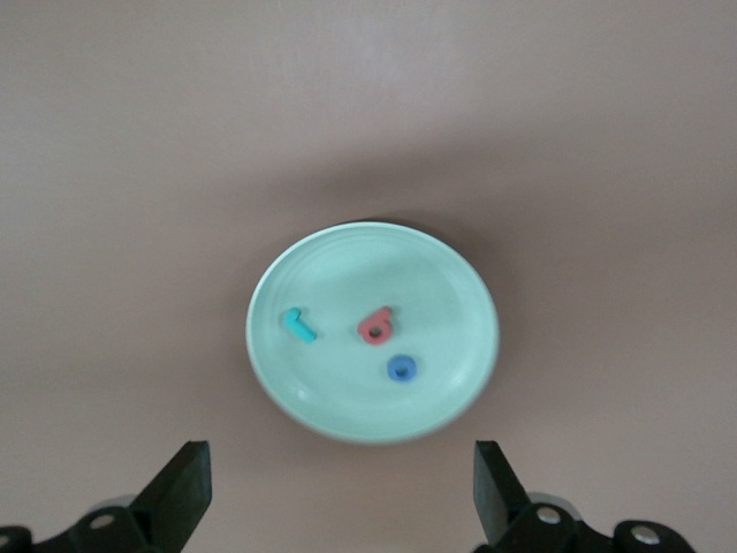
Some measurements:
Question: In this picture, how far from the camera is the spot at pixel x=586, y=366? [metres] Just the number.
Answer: 0.384

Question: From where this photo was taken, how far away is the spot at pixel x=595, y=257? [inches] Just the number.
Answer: 13.6

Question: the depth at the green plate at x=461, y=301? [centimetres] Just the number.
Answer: 35.1

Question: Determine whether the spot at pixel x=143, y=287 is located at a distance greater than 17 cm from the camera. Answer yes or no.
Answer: Yes

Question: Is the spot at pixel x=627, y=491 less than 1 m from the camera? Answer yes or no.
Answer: Yes

